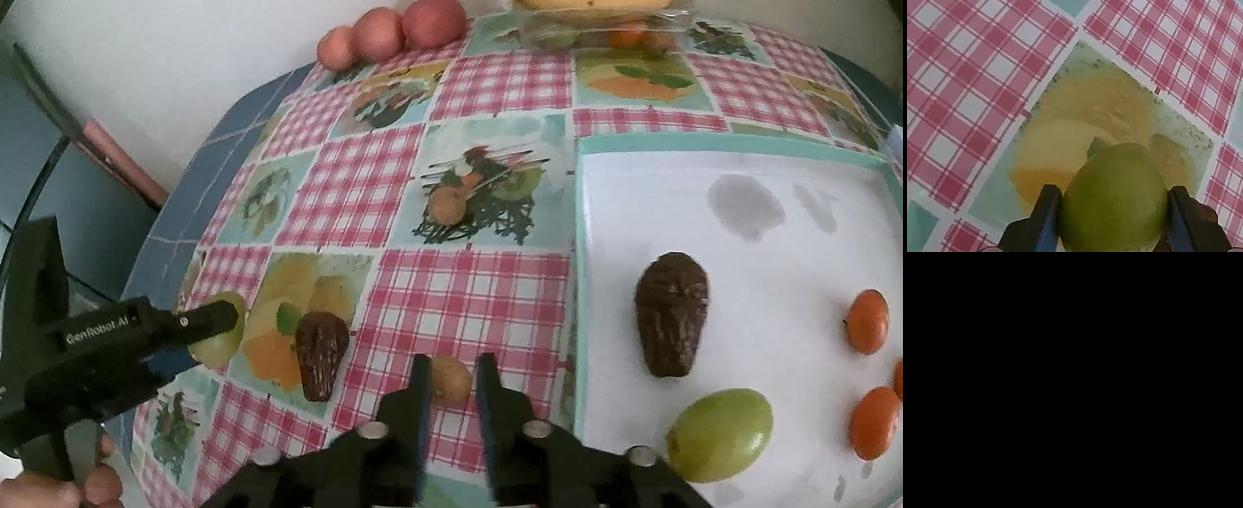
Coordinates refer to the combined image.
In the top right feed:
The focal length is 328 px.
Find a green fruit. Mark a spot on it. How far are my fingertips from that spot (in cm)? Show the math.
Where the fingertips would meet: at (1109, 192), depth ≈ 13.1 cm
Green fruit: at (1113, 206), depth ≈ 10.6 cm
Ahead = object depth − fingertip depth = 10.6 − 13.1 = -2.5 cm
Right of the fingertips ≈ 0.1 cm
Down from the fingertips ≈ -0.2 cm
Distance = √(ahead² + right² + down²) = √((-2.5)² + 0.1² + (-0.2)²) = 2.5 cm
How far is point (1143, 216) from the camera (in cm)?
10.7
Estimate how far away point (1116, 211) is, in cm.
10.6
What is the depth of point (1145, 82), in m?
0.204
